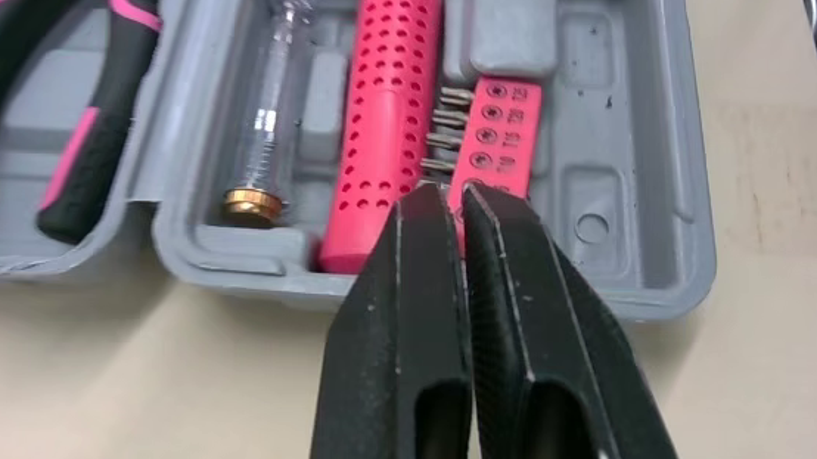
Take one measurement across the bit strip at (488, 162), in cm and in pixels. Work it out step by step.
Actual size: about 1.7 cm
Endpoints: (459, 157), (530, 171)
Size in pixels = sqrt((530 - 459)^2 + (171 - 157)^2) = 72 px
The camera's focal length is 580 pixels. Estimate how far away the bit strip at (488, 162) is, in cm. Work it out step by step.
Distance = focal length * actual size / size in pixels = 580 * 1.7 / 72 = 13.7 cm
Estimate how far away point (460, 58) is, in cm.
14.5
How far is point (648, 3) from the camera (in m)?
0.149
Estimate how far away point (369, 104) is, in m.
0.138
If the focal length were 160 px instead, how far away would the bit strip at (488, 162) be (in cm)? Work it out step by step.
Distance = focal length * actual size / size in pixels = 160 * 1.7 / 72 = 3.8 cm
